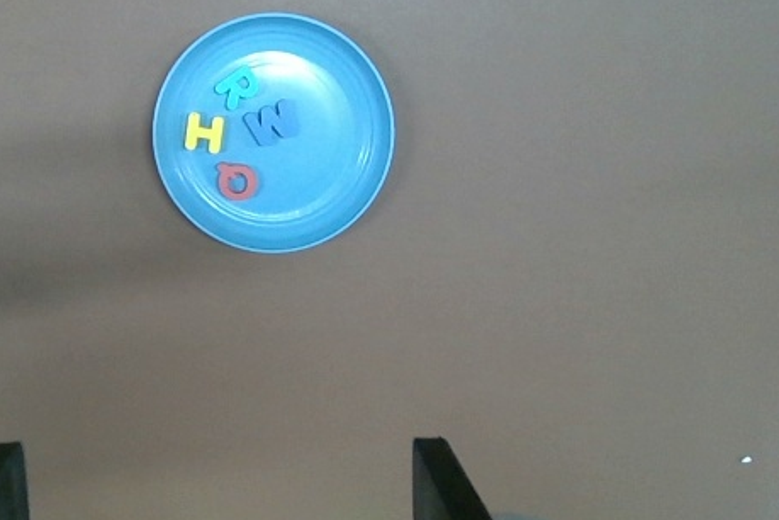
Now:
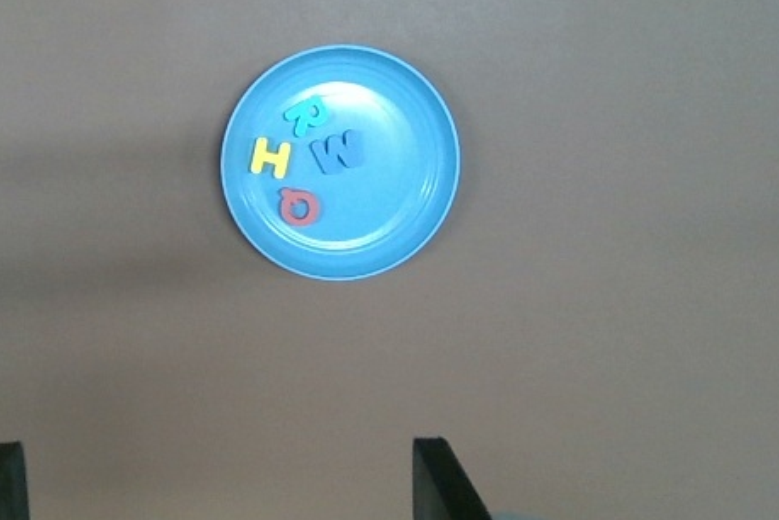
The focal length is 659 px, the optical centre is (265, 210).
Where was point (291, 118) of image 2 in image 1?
[221, 91]
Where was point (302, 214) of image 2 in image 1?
[241, 189]
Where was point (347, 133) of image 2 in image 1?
[279, 103]
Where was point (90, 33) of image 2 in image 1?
[11, 16]
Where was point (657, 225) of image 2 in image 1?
[599, 176]
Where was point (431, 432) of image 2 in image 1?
[388, 398]
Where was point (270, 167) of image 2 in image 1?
[205, 142]
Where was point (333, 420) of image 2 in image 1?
[289, 393]
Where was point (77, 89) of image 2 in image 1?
[2, 75]
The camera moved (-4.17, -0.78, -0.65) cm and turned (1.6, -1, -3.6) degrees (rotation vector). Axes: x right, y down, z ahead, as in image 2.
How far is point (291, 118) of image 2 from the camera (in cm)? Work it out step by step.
In image 1: (221, 91)
Lens distortion: small
With the camera's turn undone = (221, 91) rotated by (-1.6, 1, 3.6) degrees = (240, 108)
Disparity in x = 240 − 291 = -51 px
Pixels from centre = 240 − 265 = -25 px
Depth = (focal length × move right − pixels from centre × move ahead) ÷ disparity = (659 × (-4.17) − (-25) × (-0.65)) ÷ (-51) = (-2748.03 − 16.25) ÷ (-51) = -2764.28 ÷ (-51) = 54.2 cm
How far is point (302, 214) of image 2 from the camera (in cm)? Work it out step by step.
In image 1: (241, 189)
Lens distortion: small
With the camera's turn undone = (241, 189) rotated by (-1.6, 1, 3.6) degrees = (253, 206)
Disparity in x = 253 − 302 = -49 px
Pixels from centre = 253 − 265 = -12 px
Depth = (focal length × move right − pixels from centre × move ahead) ÷ disparity = (659 × (-4.17) − (-12) × (-0.65)) ÷ (-49) = (-2748.03 − 7.8) ÷ (-49) = -2755.83 ÷ (-49) = 56.2 cm
